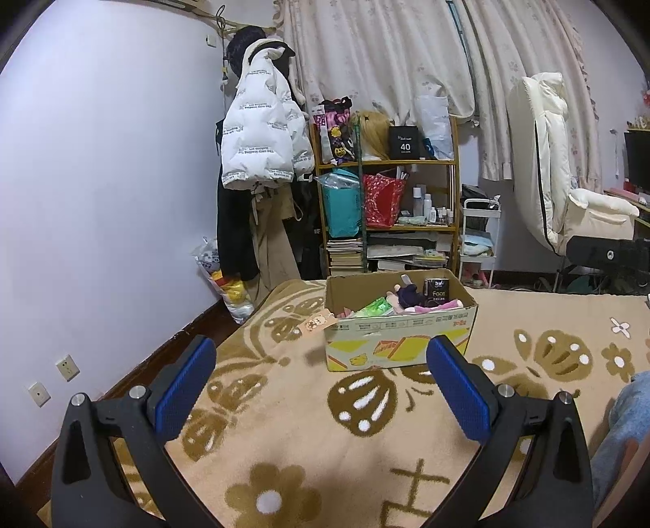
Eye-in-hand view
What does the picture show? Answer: A bedroom with an open box on a patterned bed cover, a cluttered shelf, hanging clothes and a chair, seen past two dark gripper fingers with blue pads.
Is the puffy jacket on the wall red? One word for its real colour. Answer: White
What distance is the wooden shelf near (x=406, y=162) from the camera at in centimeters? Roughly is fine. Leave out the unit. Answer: 105
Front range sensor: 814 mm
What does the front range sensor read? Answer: 814 mm
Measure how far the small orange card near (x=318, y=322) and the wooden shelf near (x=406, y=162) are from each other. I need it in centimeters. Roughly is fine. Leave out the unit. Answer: 98
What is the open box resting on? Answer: The open box is on the bed cover.
